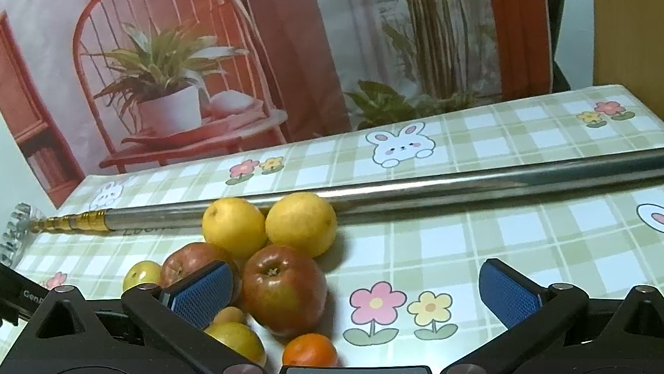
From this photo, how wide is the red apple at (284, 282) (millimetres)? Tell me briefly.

58 mm or so.

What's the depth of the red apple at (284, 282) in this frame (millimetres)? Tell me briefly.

It's roughly 240 mm from the lens.

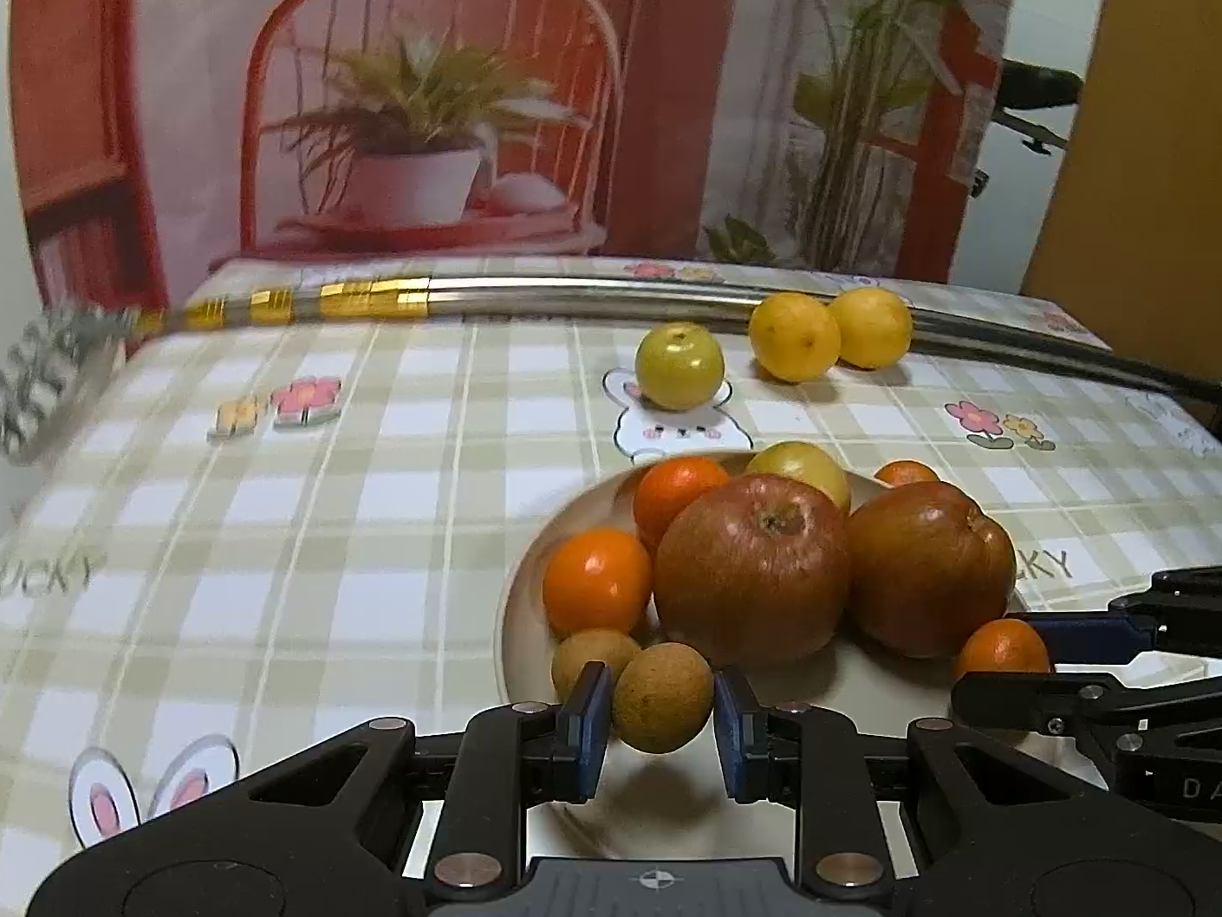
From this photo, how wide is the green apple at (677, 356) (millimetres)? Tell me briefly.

46 mm or so.

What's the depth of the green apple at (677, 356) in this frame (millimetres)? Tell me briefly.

It's roughly 315 mm from the lens.

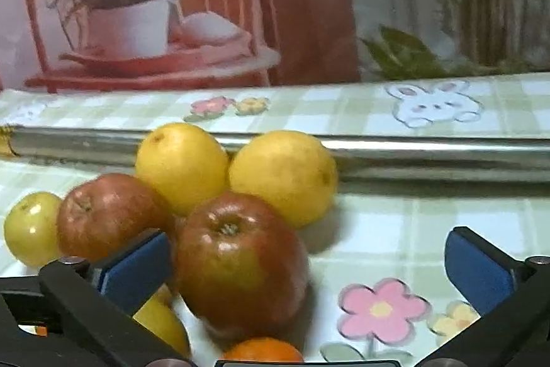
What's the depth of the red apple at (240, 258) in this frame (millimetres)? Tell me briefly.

It's roughly 183 mm from the lens.

